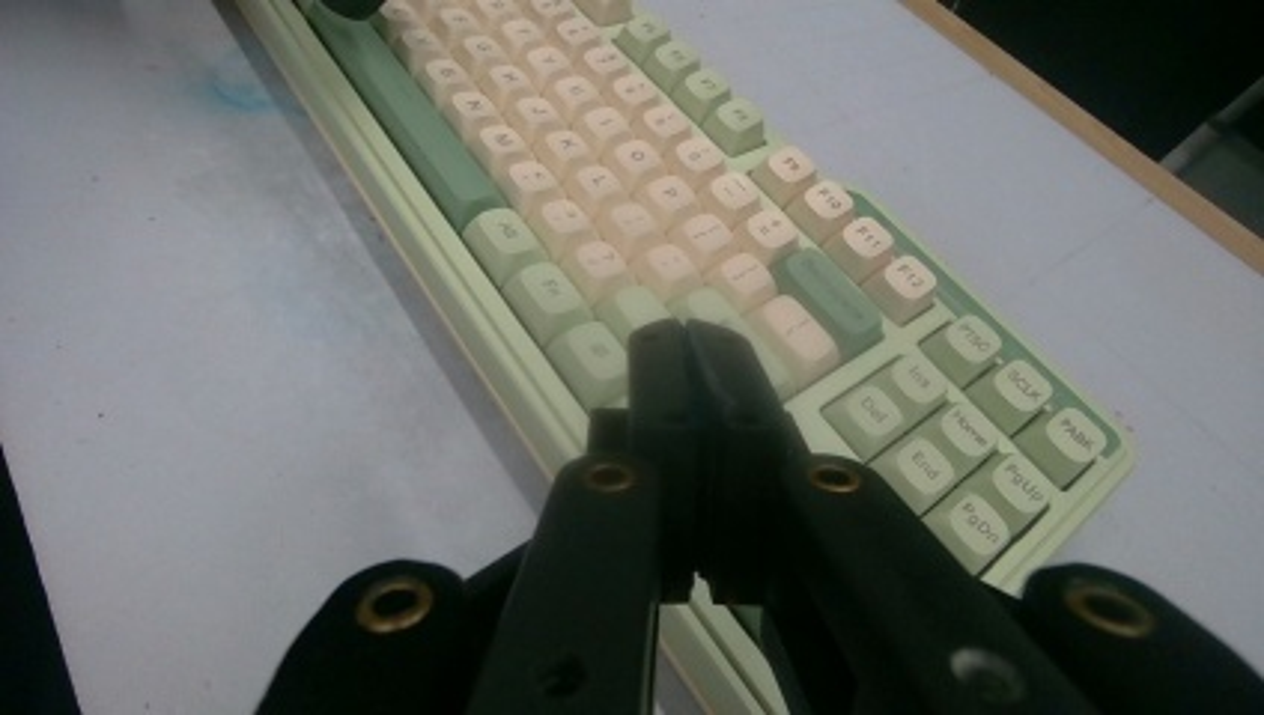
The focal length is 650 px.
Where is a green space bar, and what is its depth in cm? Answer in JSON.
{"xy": [463, 189], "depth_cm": 19.4}
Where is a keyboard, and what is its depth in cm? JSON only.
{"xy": [594, 198], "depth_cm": 20.2}
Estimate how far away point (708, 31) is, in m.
0.35
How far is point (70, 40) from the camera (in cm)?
22.8
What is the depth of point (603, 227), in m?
0.20
